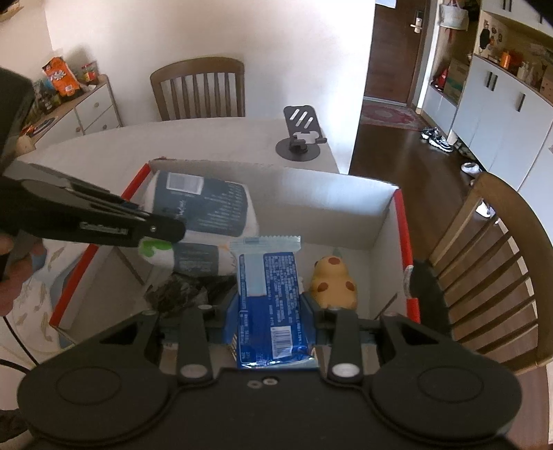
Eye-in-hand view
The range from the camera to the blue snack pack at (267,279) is 0.139 metres.
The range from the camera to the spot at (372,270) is 0.283 metres.
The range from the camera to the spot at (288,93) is 1.080 metres.
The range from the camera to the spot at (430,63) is 1.832 metres.
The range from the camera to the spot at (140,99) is 1.076 metres.
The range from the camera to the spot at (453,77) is 1.562 metres.
